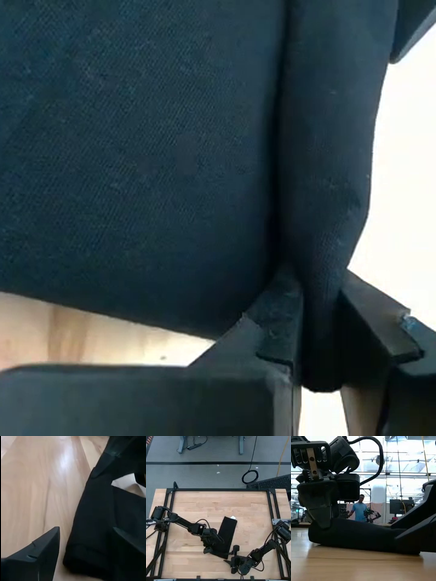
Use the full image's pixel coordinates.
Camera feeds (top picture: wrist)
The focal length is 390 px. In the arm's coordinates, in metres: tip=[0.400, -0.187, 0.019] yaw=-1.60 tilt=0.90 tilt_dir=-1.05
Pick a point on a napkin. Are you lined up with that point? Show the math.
Napkin: at (312, 273)
Spot straight below the gripper: (268, 286)
Error right in the picture ≈ -0.012 m (as if seen from straight overhead; perspective puts the point's pixel right of the landing spot)
Error up in the picture ≈ 0.006 m
Picture right, in the arm's axes = (cos(yaw), sin(yaw)) = (cos(-1.60), sin(-1.60)) = (-0.029, -1.000)
Picture up, in the arm's axes = (-sin(yaw), cos(yaw)) = (1.000, -0.029)
Move = error right · picture right + error up · picture up = -0.012 · (-0.029, -1.000) + 0.006 · (1.000, -0.029) = (0.006, 0.012) m
Goal = tip + move = (0.400, -0.187) + (0.006, 0.012) = (0.406, -0.175) m
Distance to move = √(0.006² + 0.012²) = 0.013 m
Lined up (within 0.02 m)? 0.013 < 0.02, so yes
